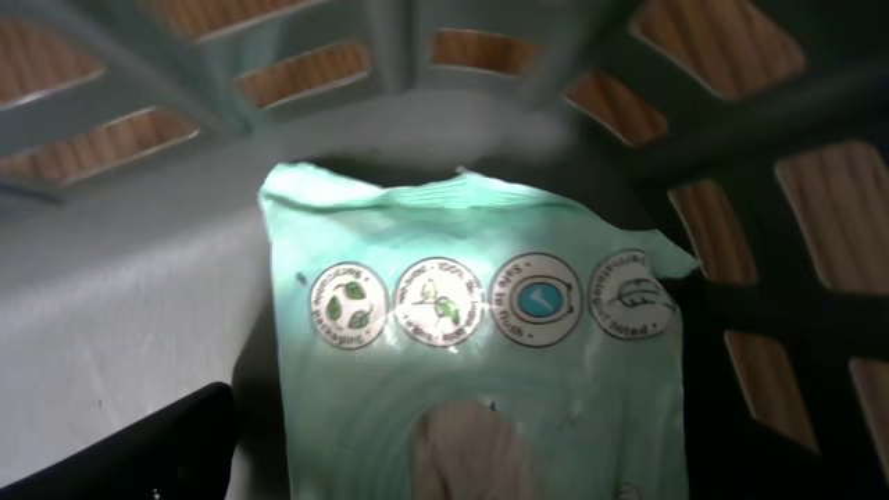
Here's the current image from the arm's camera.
Prompt: Please give the three-axis offset from the jaws to the green pouch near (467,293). I need it in m.
Response: Right: 0.004 m / up: 0.035 m / back: 0.011 m

